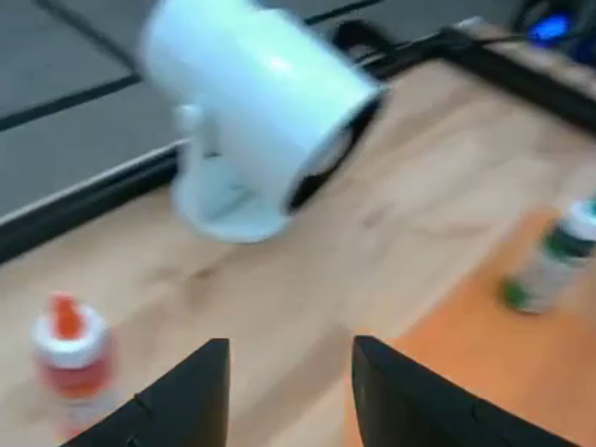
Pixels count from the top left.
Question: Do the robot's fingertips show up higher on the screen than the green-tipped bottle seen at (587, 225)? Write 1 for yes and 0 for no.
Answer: 0

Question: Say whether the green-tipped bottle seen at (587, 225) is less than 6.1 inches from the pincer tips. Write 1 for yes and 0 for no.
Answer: 0

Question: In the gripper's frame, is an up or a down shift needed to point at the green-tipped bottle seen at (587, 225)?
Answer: down

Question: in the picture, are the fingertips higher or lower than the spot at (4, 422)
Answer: higher

